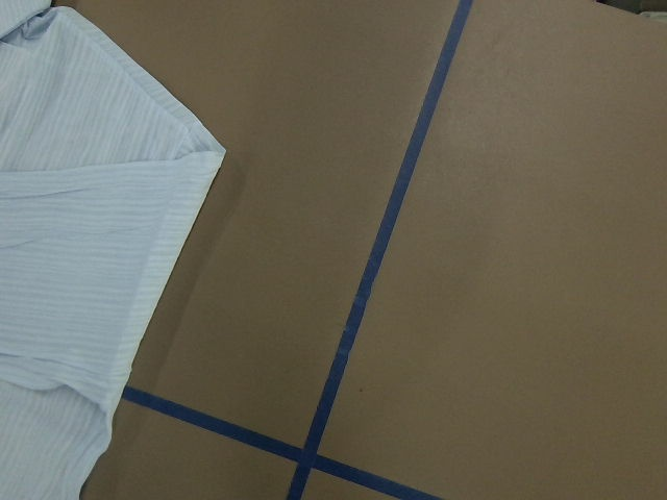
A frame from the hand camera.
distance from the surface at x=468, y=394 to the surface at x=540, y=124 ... 21.0 centimeters
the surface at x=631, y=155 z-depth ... 36.6 centimeters
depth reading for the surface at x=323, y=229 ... 36.1 centimeters
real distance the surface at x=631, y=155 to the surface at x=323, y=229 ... 24.0 centimeters
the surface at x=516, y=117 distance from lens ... 37.0 centimeters
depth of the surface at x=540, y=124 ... 36.9 centimeters
